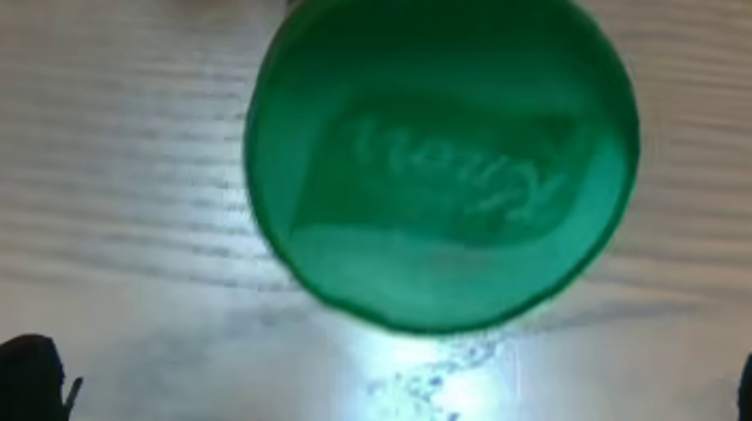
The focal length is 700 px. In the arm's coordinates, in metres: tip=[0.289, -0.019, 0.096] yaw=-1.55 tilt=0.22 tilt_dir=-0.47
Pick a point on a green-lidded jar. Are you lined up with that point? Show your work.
Green-lidded jar: at (441, 147)
Where the gripper would land: (380, 291)
Offset right in the picture ≈ 0.011 m
Offset up in the picture ≈ 0.026 m
Picture right, in the arm's axes = (cos(yaw), sin(yaw)) = (cos(-1.55), sin(-1.55)) = (0.021, -1.000)
Picture up, in the arm's axes = (-sin(yaw), cos(yaw)) = (1.000, 0.021)
Move = offset right · picture right + offset up · picture up = 0.011 · (0.021, -1.000) + 0.026 · (1.000, 0.021) = (0.026, -0.010) m
New position = tip + move = (0.289, -0.019) + (0.026, -0.010) = (0.315, -0.029) m
Distance to move = √(0.026² + (-0.010)²) = 0.028 m
Lined up (within 0.02 m)? 0.028 ≥ 0.02, so no
